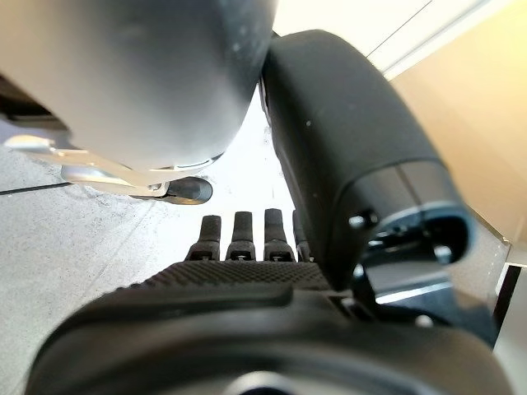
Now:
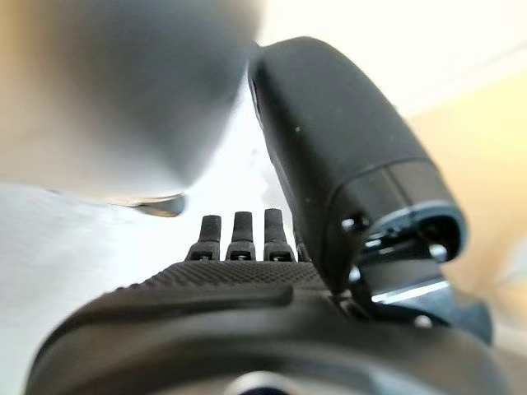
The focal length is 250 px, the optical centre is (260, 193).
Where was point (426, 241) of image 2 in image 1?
on the gripper
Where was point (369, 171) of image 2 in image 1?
on the gripper
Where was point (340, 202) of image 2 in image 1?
on the gripper
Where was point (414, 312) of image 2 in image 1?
on the gripper
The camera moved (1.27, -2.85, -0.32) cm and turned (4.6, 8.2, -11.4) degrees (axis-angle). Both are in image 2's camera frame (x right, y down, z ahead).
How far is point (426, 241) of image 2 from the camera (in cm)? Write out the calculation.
In image 1: it moves with the camera, so can't triangulate
Estimated depth: about 5.7 cm
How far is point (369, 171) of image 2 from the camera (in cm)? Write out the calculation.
In image 1: it moves with the camera, so can't triangulate
Estimated depth: about 5.2 cm
